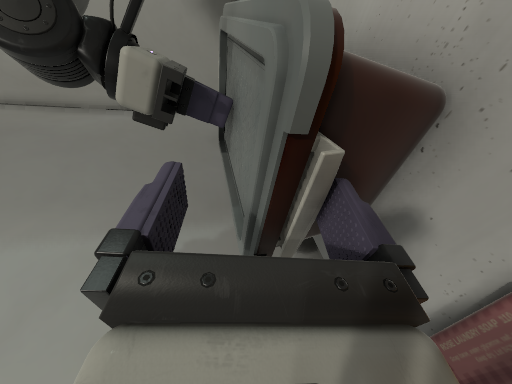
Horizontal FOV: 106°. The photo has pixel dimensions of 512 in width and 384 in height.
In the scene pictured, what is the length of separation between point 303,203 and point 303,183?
2.0cm

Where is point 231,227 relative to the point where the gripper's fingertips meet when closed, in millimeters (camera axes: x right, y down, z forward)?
(-48, 68, 239)

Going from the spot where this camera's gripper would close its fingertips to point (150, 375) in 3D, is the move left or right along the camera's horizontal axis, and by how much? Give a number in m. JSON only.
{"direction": "left", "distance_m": 0.024}

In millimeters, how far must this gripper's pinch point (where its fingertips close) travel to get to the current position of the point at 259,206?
17

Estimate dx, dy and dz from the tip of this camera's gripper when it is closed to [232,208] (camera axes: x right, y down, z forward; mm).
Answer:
(-31, 21, 112)

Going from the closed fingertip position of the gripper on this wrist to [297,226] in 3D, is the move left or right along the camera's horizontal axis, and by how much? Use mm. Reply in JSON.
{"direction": "right", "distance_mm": 27}

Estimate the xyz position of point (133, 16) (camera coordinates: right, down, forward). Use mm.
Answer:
(-114, -163, 178)

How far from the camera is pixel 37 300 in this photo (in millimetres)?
247

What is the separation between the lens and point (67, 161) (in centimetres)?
42.9

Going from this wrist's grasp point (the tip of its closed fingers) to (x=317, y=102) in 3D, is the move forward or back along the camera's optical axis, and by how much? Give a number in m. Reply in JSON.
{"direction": "back", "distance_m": 0.046}

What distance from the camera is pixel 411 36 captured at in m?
0.16

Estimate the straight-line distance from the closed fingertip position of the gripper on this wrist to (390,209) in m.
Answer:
0.15

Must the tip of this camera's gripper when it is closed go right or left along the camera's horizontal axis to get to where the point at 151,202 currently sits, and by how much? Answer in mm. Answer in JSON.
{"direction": "left", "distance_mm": 48}

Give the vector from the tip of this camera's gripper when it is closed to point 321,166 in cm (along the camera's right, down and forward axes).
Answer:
(3.2, -1.3, -3.6)

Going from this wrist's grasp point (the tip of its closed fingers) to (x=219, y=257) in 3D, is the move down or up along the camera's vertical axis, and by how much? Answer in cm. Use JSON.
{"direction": "down", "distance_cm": 2.2}

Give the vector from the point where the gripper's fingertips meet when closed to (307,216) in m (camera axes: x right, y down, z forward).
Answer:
(0.033, 0.016, -0.006)

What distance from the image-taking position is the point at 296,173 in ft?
0.39

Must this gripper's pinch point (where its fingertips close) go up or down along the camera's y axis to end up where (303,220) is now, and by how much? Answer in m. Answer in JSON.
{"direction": "down", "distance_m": 0.019}

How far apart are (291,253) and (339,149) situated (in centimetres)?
9.4
